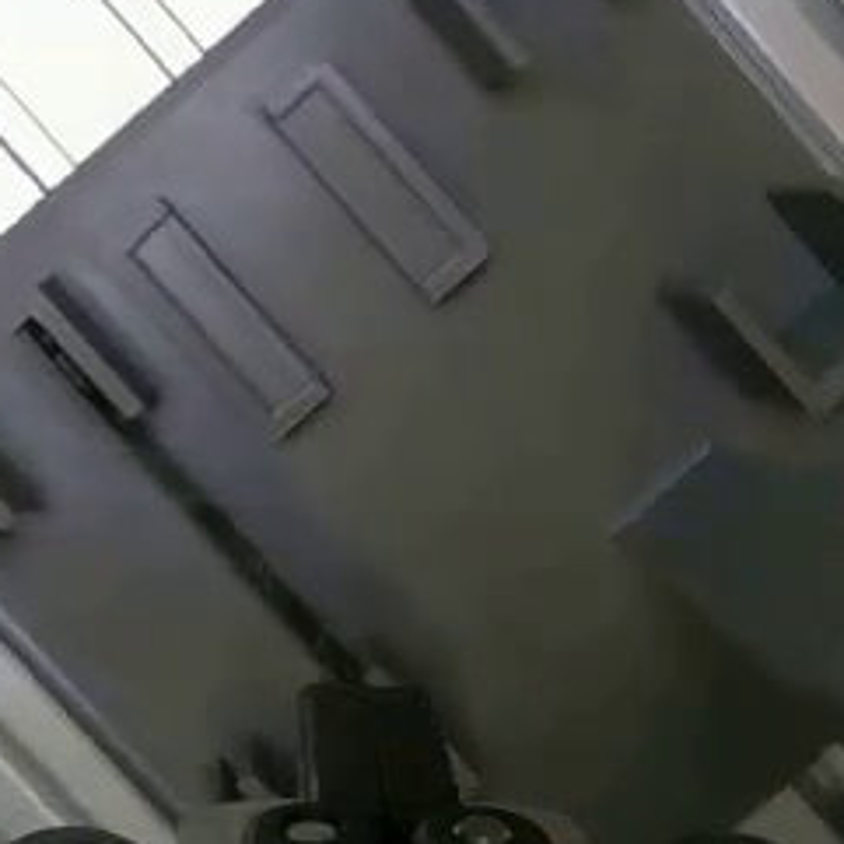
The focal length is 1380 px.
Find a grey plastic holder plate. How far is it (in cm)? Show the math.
Pixel: (327, 383)
Opposite edges: (163, 98), (771, 785)
Span in the image = sqrt((771 - 163)^2 + (785 - 98)^2) = 917 px
True span: about 21.4 cm
Distance = focal length * true span / span in the image = 1380 * 21.4 / 917 = 32.2 cm
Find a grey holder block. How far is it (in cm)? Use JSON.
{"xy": [810, 355], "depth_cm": 29.3}
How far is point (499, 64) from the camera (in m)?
0.307
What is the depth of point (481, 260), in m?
0.305
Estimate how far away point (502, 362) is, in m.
0.313
